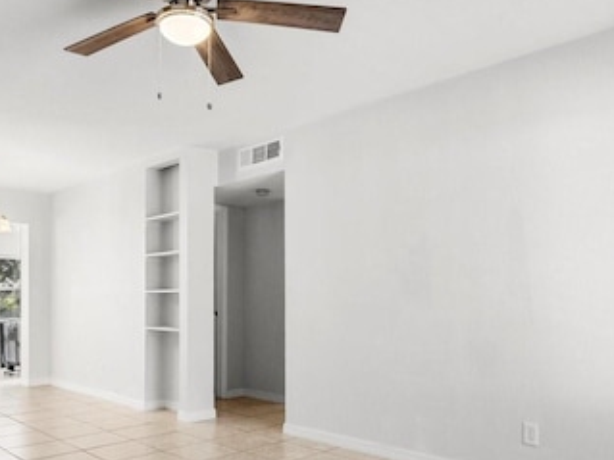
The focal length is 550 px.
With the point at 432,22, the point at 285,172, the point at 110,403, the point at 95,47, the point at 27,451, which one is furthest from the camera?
the point at 110,403

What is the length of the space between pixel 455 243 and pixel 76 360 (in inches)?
210

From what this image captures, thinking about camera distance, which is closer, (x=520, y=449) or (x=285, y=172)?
(x=520, y=449)

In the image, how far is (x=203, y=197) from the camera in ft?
18.6

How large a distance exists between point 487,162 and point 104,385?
5.03 metres

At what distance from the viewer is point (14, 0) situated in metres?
2.83

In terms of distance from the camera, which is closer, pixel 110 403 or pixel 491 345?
pixel 491 345

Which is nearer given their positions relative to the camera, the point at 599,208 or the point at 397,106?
the point at 599,208

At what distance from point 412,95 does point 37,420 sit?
4.61 metres

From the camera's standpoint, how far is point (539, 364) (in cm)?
347

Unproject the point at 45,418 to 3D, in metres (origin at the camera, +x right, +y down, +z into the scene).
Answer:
(-2.69, 1.93, 5.29)

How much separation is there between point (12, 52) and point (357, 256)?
2.78 m

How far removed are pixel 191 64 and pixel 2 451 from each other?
332cm

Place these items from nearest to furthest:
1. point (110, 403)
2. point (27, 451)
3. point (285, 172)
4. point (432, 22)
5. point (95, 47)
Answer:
point (95, 47), point (432, 22), point (27, 451), point (285, 172), point (110, 403)

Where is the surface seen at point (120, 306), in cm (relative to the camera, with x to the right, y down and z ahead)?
(-221, 92, 628)

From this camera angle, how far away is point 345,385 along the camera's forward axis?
14.5ft

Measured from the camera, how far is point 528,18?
3.28m

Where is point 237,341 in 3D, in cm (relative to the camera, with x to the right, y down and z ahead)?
(-91, 145, 696)

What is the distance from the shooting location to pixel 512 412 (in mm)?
3533

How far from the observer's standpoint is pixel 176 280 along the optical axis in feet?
19.7

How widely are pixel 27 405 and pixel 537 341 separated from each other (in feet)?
17.9

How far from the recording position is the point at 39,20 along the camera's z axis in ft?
9.93

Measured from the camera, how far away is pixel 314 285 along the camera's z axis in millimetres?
4759
